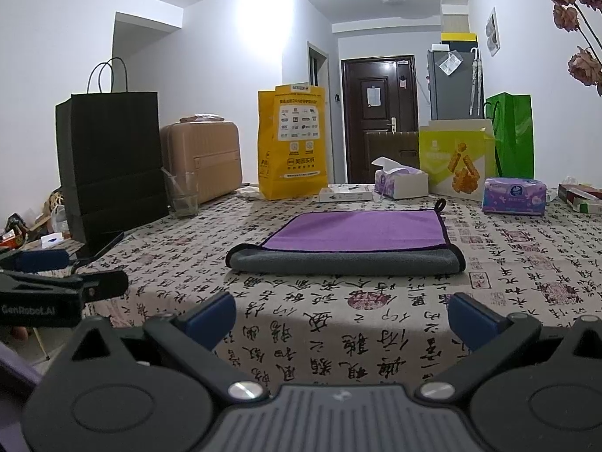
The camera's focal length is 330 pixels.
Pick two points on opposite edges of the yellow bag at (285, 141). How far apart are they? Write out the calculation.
Physical size ≈ 18.4 cm
Edges: (258, 142), (324, 140)
Size in the image = sqrt((324 - 258)^2 + (142 - 140)^2) = 66 px
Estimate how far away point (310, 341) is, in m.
0.29
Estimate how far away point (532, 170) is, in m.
0.71
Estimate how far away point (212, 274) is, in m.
0.39
